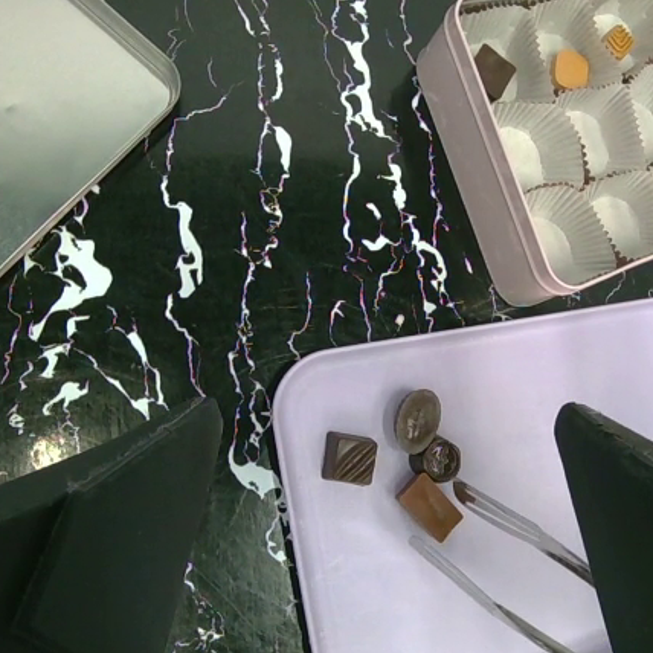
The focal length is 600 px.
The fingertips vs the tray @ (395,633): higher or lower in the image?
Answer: In the image, the fingertips appear higher than the tray @ (395,633).
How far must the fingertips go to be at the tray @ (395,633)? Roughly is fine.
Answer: About 9 inches straight-line.
